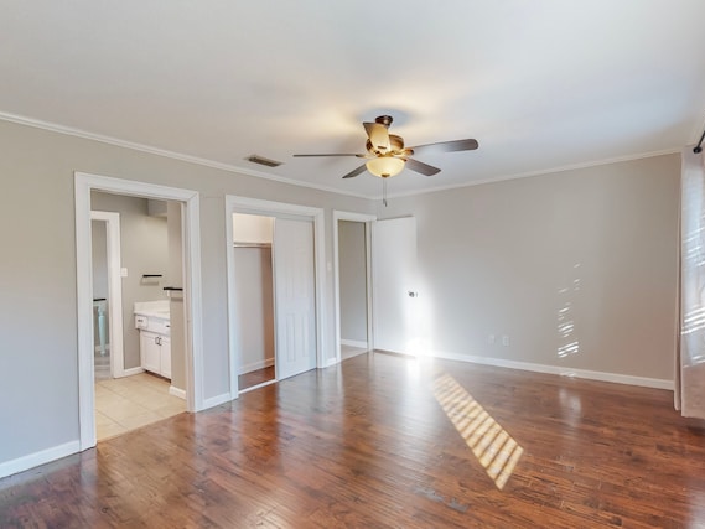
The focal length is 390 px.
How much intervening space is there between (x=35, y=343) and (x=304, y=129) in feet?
8.08

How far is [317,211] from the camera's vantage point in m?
5.01

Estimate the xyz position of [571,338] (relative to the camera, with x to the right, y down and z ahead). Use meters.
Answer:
(2.50, 0.84, 4.40)

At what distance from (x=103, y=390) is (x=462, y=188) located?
4.94m

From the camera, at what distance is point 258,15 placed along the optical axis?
66.0 inches

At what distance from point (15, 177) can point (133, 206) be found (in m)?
2.59

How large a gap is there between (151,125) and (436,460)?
315cm

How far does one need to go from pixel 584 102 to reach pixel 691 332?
1.97 meters

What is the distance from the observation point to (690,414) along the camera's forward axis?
2.97 m

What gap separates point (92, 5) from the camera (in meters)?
1.59

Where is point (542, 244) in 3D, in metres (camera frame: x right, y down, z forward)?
(2.24, -0.24, 4.58)

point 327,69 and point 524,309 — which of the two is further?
point 524,309

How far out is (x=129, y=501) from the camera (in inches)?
91.1

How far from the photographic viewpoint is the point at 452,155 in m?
3.78

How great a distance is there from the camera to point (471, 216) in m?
5.08

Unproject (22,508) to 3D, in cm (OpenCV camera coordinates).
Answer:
(-191, 142, 228)

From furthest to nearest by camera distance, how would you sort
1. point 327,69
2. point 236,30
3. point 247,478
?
point 247,478 > point 327,69 > point 236,30

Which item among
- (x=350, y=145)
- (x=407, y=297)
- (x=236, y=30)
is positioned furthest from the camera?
(x=407, y=297)

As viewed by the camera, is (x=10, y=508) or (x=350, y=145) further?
(x=350, y=145)

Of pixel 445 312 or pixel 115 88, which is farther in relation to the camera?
pixel 445 312

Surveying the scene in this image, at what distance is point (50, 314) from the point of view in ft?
9.25

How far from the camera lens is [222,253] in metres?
3.93

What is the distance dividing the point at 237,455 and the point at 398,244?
3.70m
